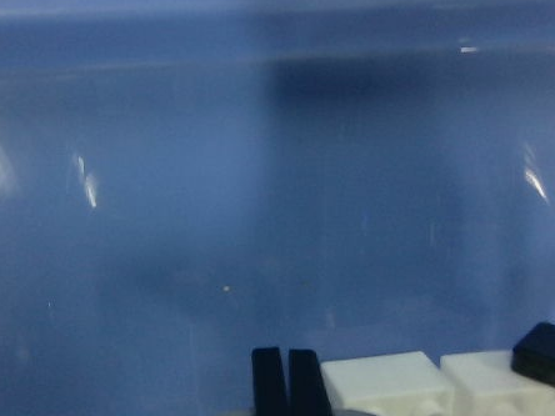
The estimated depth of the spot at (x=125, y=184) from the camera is 147 mm.
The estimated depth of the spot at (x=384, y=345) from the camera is 178 mm.
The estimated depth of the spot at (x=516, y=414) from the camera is 160 mm.
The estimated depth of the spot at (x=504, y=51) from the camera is 161 mm.
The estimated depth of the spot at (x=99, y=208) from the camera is 147 mm.
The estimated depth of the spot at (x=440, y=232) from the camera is 172 mm.
